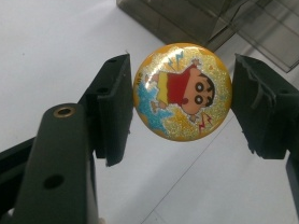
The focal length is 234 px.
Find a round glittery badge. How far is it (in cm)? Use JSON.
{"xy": [183, 93], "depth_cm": 9.1}
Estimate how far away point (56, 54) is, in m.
0.245
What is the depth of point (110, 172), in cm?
19.2
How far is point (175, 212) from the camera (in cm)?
18.4
